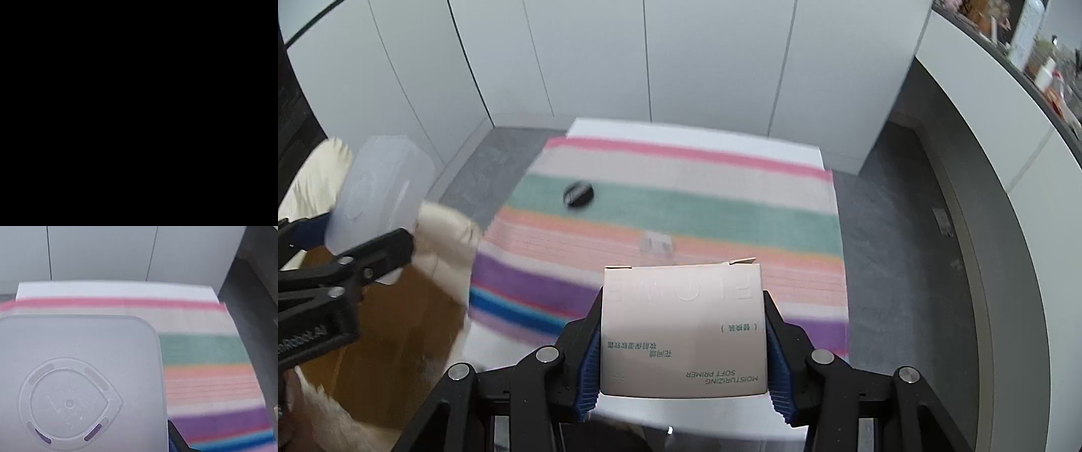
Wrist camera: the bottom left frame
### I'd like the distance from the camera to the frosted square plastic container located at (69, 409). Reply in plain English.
The frosted square plastic container located at (69, 409) sits 0.092 m from the camera.

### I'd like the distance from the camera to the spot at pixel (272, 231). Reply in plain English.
The spot at pixel (272, 231) sits 1.562 m from the camera.

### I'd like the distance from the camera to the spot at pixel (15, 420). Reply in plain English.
The spot at pixel (15, 420) sits 0.085 m from the camera.

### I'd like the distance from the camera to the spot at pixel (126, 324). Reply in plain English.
The spot at pixel (126, 324) sits 0.112 m from the camera.

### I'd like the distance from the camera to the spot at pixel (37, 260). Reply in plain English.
The spot at pixel (37, 260) sits 1.056 m from the camera.

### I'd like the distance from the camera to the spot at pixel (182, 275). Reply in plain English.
The spot at pixel (182, 275) sits 1.269 m from the camera.

